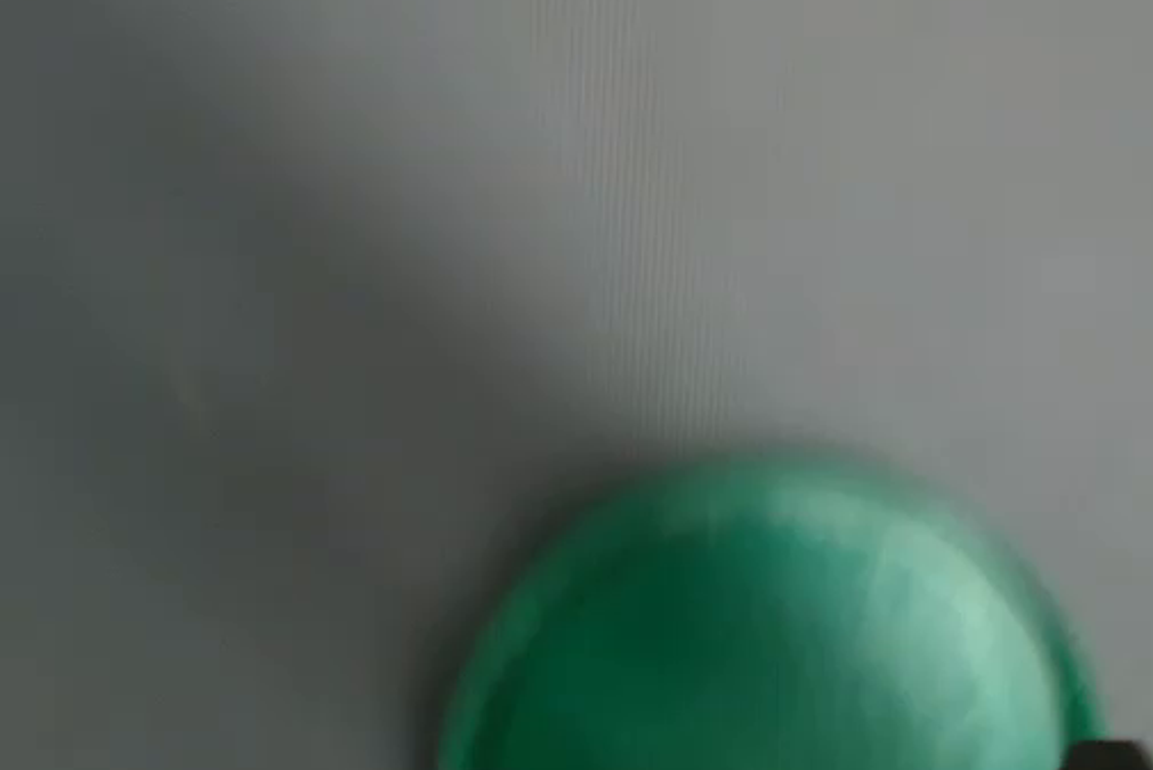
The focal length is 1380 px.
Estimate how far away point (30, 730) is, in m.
0.189
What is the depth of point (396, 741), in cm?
19.4
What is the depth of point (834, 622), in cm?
19.4
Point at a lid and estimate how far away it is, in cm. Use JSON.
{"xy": [768, 640], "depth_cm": 19.4}
